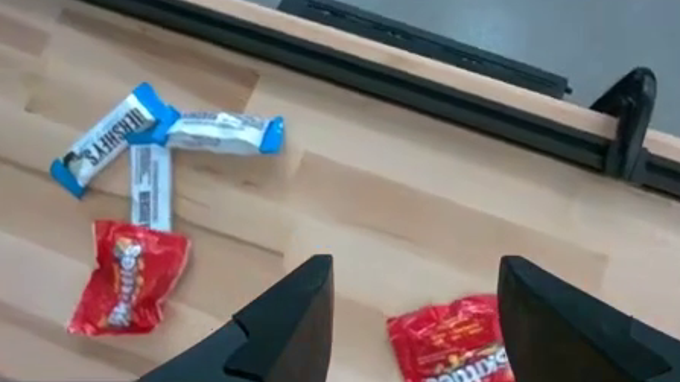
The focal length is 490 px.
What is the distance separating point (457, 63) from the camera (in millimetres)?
724

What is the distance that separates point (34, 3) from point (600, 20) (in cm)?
123.9

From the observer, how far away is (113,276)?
346 millimetres

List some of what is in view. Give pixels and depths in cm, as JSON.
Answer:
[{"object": "red candy", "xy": [452, 355], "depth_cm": 30.6}]

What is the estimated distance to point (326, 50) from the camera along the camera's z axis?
0.36m

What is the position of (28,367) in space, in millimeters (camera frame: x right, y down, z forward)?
(-214, 122, 356)

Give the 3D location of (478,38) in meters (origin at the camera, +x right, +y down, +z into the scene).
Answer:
(0.353, -0.386, 1.241)

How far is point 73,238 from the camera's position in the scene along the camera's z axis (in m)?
0.37

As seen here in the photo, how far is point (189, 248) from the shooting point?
35.7 cm

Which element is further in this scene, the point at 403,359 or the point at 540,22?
the point at 540,22

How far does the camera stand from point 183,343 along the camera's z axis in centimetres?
34.5

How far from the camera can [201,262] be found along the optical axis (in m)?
0.35

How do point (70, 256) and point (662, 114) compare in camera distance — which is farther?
point (662, 114)

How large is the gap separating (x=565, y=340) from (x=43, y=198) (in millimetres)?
397

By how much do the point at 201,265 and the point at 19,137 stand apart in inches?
6.91

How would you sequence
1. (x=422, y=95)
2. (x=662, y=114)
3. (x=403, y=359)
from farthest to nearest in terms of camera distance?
(x=662, y=114) > (x=422, y=95) > (x=403, y=359)

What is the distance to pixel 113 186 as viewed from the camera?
374 millimetres

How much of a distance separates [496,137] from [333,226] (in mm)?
130
